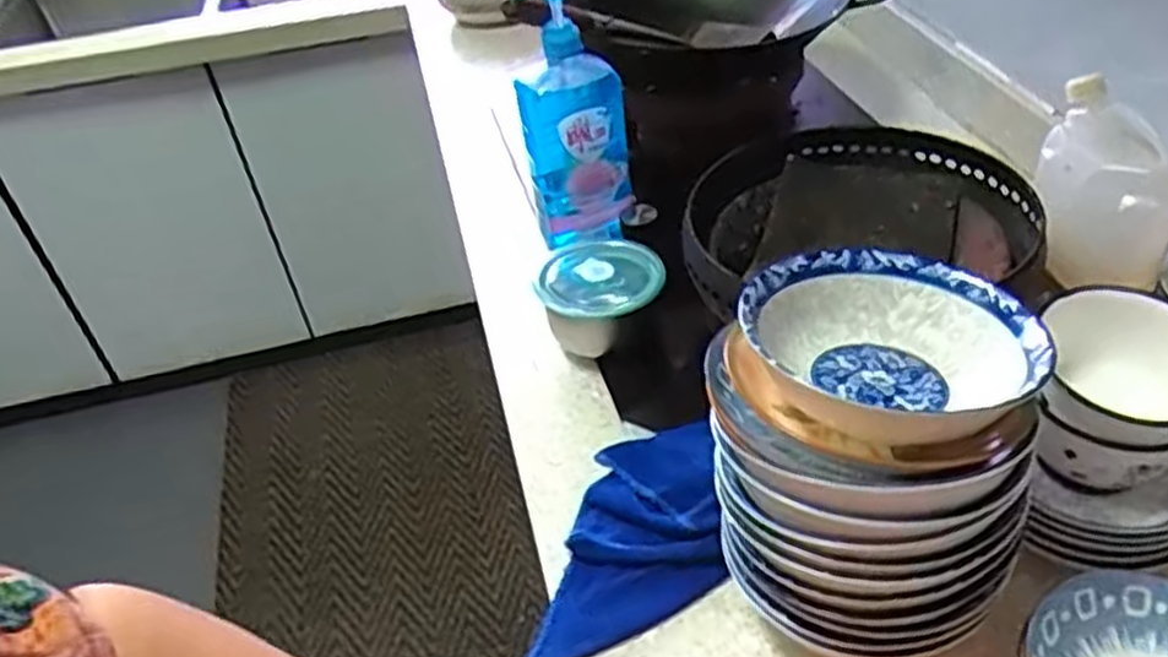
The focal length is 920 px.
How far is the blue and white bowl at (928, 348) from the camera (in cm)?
53.8
